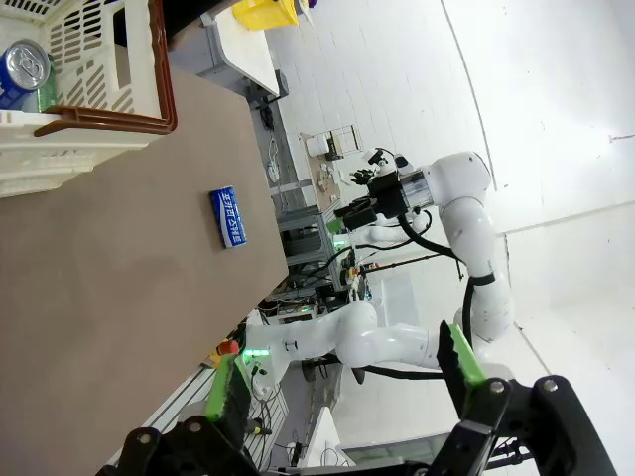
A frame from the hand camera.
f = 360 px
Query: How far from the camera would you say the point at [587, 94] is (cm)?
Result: Maybe 338.0 centimeters.
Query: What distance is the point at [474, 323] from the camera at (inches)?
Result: Close to 27.5 inches.
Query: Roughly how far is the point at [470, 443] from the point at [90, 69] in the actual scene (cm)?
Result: Around 45.6 centimeters.
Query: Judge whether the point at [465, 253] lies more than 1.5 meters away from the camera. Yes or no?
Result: No
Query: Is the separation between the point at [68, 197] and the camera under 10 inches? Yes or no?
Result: No
